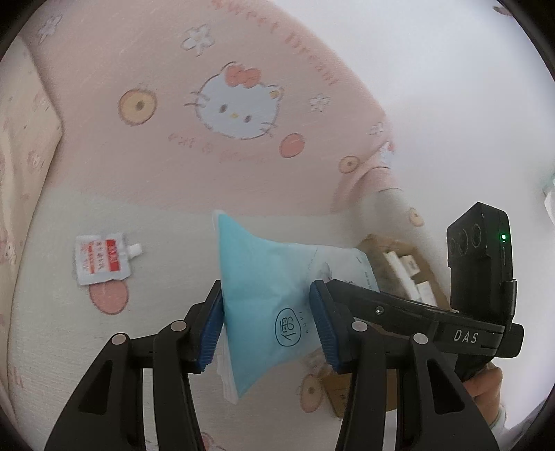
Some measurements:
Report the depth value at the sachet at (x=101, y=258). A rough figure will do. 20 centimetres.
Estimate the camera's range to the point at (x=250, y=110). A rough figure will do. 37 centimetres.
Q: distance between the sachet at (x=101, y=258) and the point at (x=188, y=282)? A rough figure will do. 13 centimetres.
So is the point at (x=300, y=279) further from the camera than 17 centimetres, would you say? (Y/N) N.
